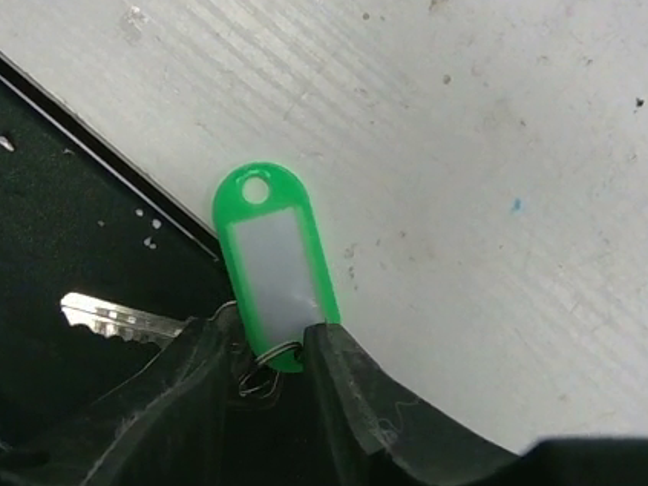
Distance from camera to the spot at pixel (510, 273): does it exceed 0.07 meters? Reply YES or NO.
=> YES
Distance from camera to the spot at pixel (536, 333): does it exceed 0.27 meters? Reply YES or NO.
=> NO
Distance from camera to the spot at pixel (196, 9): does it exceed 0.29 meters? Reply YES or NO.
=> NO
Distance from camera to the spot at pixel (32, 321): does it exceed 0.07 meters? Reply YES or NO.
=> YES
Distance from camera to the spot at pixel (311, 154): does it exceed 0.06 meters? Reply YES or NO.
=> YES
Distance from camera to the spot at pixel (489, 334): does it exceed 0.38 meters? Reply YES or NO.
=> NO
